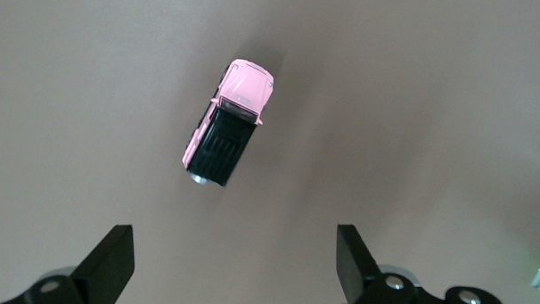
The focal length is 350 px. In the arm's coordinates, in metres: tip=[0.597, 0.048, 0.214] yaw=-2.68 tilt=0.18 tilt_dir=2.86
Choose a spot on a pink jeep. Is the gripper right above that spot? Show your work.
Pink jeep: at (232, 117)
Going straight down, the gripper lands at: (222, 129)
Error right in the picture: about 0.010 m
Error up in the picture: about 0.011 m
Picture right, in the arm's axes = (cos(yaw), sin(yaw)) = (cos(-2.68), sin(-2.68)) = (-0.895, -0.445)
Picture up, in the arm's axes = (-sin(yaw), cos(yaw)) = (0.445, -0.895)
Move = error right * picture right + error up * picture up = 0.010 * (-0.895, -0.445) + 0.011 * (0.445, -0.895) = (-0.004, -0.014) m
Target = tip + move = (0.597, 0.048) + (-0.004, -0.014) = (0.593, 0.034) m
Length of the move = sqrt((-0.004)^2 + (-0.014)^2) = 0.015 m
Lined up (within 0.02 m)? 0.015 < 0.02, so yes
